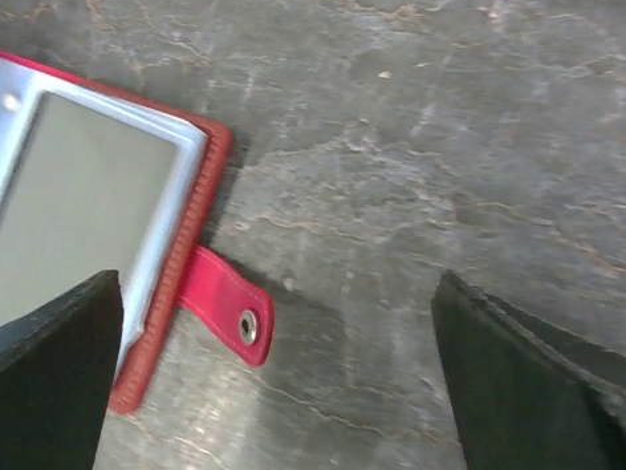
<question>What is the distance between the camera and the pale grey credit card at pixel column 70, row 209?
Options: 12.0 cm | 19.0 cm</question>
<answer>19.0 cm</answer>
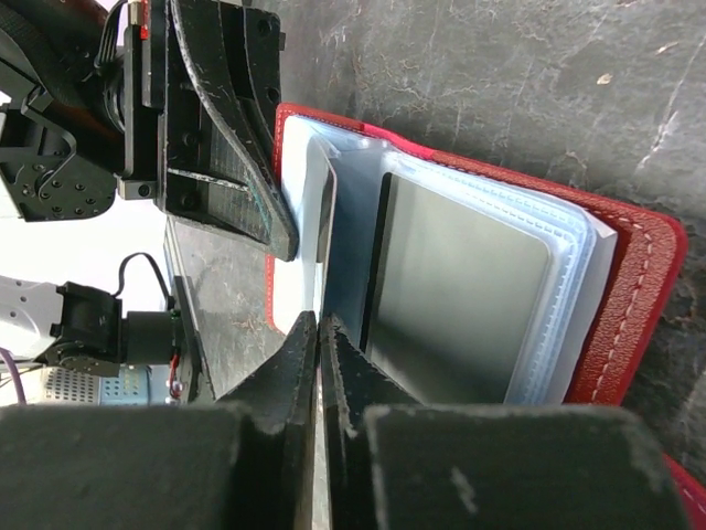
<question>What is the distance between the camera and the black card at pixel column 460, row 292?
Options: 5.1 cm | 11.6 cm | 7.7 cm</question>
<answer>11.6 cm</answer>
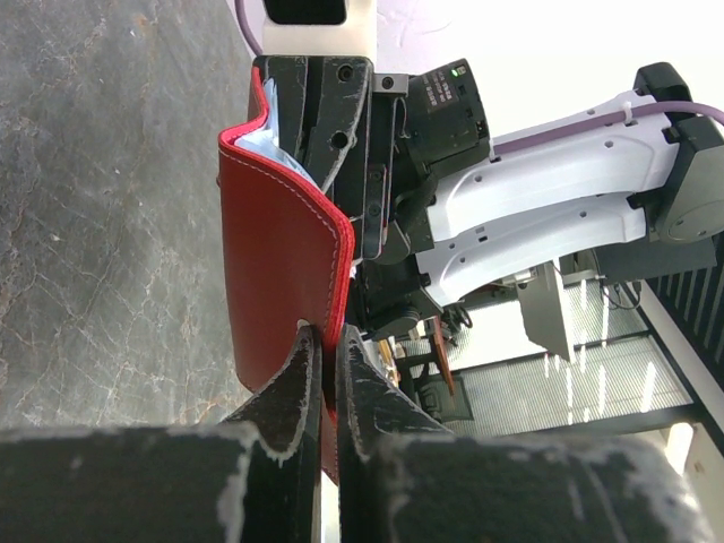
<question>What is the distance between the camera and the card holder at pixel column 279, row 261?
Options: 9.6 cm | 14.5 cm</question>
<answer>14.5 cm</answer>
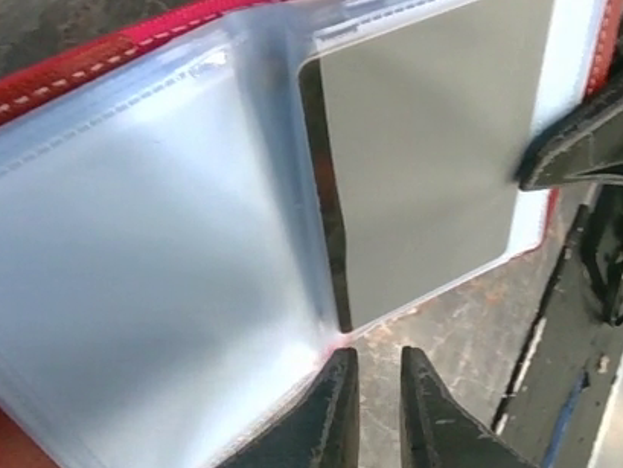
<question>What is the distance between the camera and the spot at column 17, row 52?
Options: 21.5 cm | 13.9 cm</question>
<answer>13.9 cm</answer>
